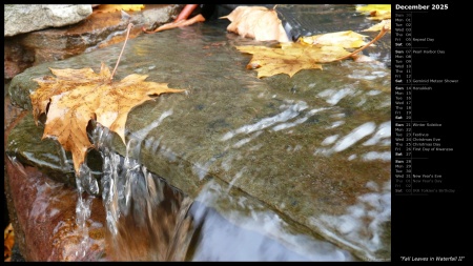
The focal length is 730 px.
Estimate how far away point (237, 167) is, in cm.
64.5
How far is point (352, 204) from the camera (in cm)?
59.7
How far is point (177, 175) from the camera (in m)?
0.671
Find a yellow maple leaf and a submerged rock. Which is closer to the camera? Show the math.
Yellow maple leaf: at (88, 104), depth ≈ 76.4 cm
Submerged rock: at (260, 134), depth ≈ 68.8 cm
Comparison: 68.8 < 76.4
Closer: submerged rock
